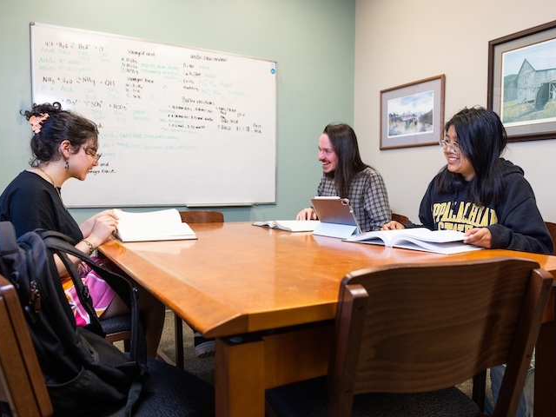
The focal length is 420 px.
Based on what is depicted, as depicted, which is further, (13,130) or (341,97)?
(341,97)

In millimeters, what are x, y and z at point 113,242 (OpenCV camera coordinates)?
(-572, 119, 1447)

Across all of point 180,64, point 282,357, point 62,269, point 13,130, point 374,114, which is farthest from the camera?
point 374,114

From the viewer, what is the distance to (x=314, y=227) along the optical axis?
1.84m

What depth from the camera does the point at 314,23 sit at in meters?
3.42

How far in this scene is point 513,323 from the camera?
0.72 meters

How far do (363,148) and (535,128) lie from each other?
1.46 meters

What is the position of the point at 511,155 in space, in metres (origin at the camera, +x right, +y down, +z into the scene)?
(1.36, -0.31, 2.43)

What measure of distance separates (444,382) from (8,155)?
8.58 ft

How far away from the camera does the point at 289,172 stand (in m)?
3.37

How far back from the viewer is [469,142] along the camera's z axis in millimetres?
1629

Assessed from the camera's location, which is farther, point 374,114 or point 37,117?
point 374,114

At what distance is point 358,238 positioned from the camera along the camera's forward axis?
140cm

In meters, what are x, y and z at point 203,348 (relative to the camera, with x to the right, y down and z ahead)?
(-0.18, 0.34, 1.02)

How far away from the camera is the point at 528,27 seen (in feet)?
7.64

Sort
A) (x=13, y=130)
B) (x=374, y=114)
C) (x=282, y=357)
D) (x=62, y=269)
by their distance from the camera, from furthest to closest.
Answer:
(x=374, y=114) → (x=13, y=130) → (x=62, y=269) → (x=282, y=357)

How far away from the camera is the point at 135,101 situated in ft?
8.94

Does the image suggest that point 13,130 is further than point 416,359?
Yes

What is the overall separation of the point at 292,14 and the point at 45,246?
310 cm

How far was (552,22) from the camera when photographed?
220 cm

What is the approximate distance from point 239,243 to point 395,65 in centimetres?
242

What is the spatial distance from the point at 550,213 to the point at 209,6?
101 inches

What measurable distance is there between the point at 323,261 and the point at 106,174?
81.1 inches
